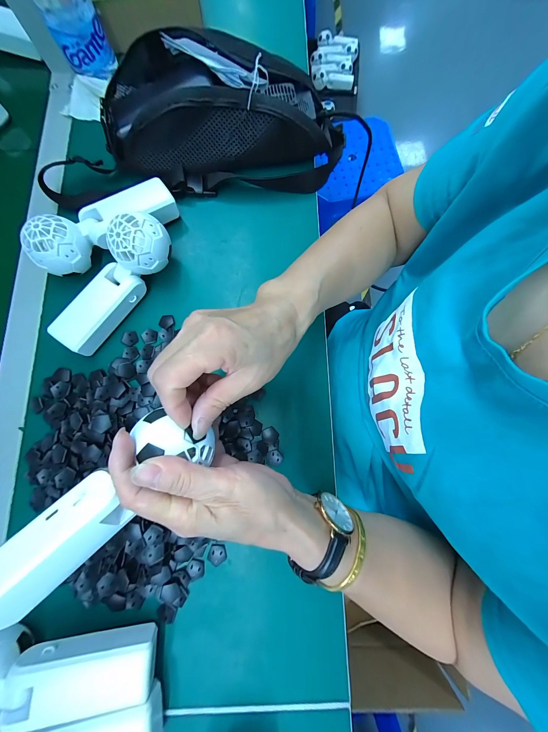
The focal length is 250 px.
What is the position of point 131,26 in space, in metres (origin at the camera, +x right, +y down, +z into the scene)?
(-0.210, -0.498, 0.369)

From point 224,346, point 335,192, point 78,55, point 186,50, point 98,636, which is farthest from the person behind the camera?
point 335,192

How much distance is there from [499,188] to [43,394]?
1.507 feet

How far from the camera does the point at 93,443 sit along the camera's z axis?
0.26 metres

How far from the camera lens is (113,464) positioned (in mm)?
155

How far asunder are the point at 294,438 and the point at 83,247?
327 millimetres

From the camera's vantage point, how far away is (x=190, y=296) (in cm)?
31.6

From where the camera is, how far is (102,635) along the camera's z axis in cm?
23.1

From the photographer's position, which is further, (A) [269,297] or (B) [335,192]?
(B) [335,192]

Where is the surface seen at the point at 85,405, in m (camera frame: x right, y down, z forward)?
(-0.213, 0.045, 0.284)

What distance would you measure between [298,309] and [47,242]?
281 millimetres

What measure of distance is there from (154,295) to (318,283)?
21.1 cm

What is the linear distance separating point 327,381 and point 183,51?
1.314 ft

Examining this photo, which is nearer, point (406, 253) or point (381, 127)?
point (406, 253)

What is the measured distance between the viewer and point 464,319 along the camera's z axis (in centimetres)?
17.9

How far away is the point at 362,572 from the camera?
0.18 metres

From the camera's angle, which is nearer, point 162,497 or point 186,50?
point 162,497

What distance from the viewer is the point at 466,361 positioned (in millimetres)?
176

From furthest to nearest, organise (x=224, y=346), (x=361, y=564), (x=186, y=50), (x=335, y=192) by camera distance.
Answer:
(x=335, y=192)
(x=186, y=50)
(x=361, y=564)
(x=224, y=346)

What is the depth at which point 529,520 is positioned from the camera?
0.410 ft

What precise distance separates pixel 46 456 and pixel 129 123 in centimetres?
38.8

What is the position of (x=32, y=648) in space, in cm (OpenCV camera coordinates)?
(-20.9, 24.5, 21.8)

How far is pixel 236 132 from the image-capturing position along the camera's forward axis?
307mm
